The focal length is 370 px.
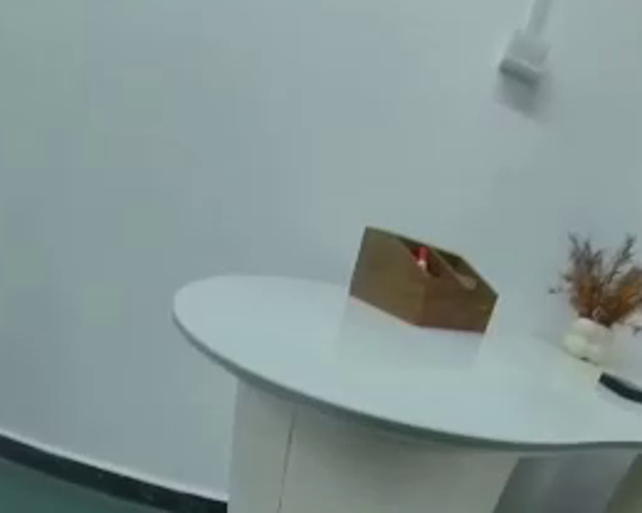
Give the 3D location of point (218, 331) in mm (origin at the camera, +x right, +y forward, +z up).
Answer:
(-86, 309, -59)

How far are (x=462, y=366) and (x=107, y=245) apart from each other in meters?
0.887

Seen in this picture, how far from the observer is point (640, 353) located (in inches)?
30.00

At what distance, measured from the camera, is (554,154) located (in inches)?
31.11

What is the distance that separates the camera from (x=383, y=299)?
56.8 centimetres

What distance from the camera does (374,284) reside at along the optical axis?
59.3 centimetres

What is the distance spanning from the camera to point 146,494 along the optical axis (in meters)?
0.927

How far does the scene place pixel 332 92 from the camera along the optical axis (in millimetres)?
848

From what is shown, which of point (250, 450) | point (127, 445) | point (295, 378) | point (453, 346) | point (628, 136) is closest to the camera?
point (295, 378)

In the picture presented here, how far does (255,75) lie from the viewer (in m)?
0.866

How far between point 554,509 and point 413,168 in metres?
1.048

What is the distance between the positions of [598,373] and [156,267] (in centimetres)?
98.0

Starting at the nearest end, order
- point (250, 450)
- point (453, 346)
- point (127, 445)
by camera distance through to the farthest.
point (250, 450) < point (453, 346) < point (127, 445)

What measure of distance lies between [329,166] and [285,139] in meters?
0.113

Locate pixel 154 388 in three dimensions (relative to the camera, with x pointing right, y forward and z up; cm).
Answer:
(-44.5, 91.9, -31.3)

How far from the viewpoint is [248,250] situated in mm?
878

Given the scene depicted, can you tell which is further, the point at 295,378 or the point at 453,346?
the point at 453,346

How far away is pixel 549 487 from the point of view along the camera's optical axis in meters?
0.789

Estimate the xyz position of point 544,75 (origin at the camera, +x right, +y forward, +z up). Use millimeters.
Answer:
(476, 790, 454)

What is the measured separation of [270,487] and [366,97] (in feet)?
2.559

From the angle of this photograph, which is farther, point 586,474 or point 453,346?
point 586,474

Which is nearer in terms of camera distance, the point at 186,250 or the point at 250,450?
the point at 250,450

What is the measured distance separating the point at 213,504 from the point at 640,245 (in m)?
1.359
